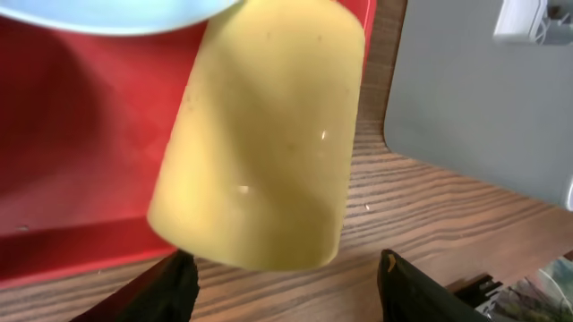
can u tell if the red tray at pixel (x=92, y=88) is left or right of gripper Left, judging by the image.
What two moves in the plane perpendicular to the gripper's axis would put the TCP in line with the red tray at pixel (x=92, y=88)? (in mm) You'd move 75 millimeters to the left and 49 millimeters up.
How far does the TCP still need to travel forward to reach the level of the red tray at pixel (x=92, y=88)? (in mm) 43 millimeters in the pointing direction.
